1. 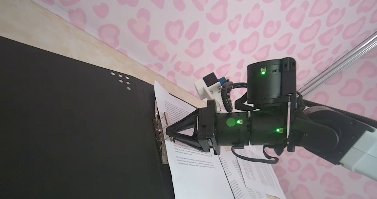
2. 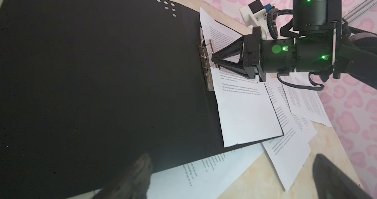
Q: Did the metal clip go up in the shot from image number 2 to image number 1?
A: no
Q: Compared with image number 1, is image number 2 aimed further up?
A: no
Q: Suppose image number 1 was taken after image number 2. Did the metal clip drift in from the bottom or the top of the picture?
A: the top
